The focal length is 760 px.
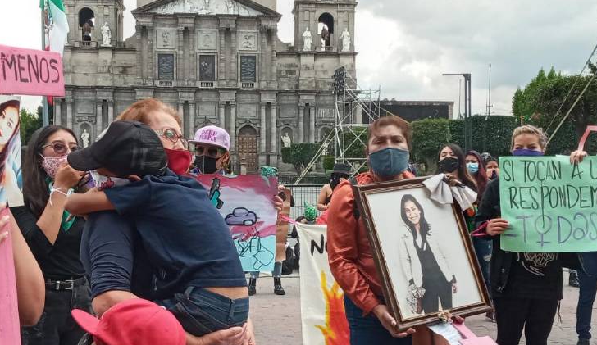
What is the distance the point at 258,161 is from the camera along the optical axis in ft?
210

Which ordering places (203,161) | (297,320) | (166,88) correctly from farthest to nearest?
(166,88) → (297,320) → (203,161)

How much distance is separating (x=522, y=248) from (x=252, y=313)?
520 cm

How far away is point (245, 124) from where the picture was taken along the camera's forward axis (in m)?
64.8

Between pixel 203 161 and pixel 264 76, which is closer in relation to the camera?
pixel 203 161

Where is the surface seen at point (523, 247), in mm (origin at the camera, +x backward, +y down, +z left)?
(-4891, 481, -1430)

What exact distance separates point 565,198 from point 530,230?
441mm

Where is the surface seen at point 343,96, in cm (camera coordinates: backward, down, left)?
(-5945, -584, -342)

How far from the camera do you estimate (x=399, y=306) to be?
3518 mm

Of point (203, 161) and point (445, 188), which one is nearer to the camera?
point (445, 188)

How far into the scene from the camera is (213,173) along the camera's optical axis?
606cm

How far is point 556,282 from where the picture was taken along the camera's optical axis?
196 inches

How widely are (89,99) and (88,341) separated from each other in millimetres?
64714

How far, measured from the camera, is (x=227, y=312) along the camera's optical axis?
2.41 m

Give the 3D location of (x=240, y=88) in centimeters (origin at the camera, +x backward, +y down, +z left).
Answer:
(-6470, -701, 488)

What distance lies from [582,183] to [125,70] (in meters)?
63.0

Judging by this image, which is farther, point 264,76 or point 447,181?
point 264,76

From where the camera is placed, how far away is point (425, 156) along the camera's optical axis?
50.7 meters

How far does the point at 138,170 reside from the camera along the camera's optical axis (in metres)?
2.43

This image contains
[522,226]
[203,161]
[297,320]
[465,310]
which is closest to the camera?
[465,310]

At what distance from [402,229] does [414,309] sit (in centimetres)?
39

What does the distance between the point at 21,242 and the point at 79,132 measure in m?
64.3

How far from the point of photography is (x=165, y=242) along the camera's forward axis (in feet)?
7.96
